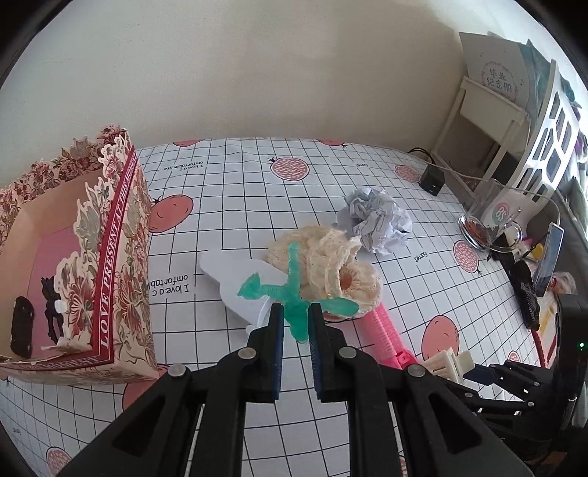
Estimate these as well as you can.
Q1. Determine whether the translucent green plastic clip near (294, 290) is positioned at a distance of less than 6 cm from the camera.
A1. no

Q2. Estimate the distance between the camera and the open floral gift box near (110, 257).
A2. approx. 11.9 cm

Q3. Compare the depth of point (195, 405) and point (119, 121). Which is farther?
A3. point (119, 121)

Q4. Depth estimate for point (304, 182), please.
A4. approx. 32.7 cm

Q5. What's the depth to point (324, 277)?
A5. approx. 17.0 cm

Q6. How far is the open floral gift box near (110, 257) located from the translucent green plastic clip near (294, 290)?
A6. approx. 13.2 cm

